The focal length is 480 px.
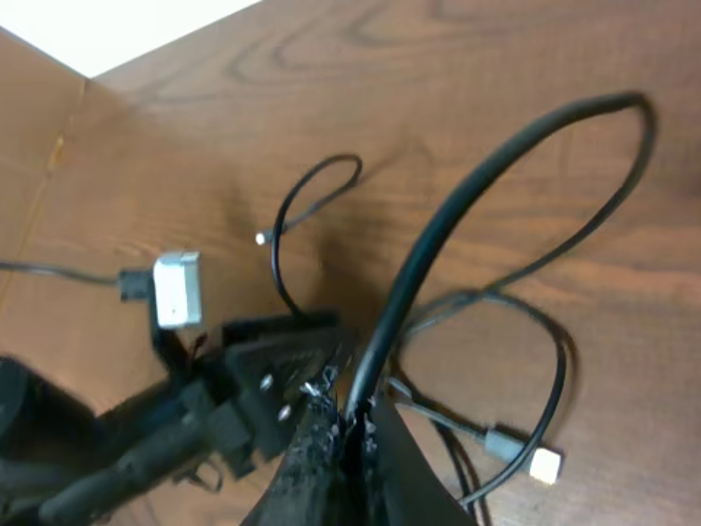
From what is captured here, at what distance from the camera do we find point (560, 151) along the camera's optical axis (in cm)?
30.4

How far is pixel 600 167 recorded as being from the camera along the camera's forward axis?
28.5 cm

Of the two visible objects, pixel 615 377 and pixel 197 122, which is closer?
pixel 615 377

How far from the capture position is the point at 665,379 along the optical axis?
23.6cm

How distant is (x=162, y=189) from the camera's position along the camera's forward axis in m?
0.603

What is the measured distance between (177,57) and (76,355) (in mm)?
450

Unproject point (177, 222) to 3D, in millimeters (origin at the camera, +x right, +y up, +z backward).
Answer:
(-205, 48, -555)

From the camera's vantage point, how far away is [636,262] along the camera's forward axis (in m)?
0.259

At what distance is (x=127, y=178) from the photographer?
26.64 inches

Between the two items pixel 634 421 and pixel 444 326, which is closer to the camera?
pixel 634 421

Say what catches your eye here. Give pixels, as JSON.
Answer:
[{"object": "long black cable", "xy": [460, 205]}]

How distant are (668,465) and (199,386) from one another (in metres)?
0.232

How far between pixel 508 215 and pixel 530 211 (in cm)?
1.4

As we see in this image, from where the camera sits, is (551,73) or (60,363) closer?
(551,73)

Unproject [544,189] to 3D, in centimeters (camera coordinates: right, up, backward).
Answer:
(12.2, 4.7, -30.2)

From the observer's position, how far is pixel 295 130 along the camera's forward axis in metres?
0.472

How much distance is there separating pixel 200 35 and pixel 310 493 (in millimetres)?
741

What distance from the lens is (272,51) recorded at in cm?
54.3
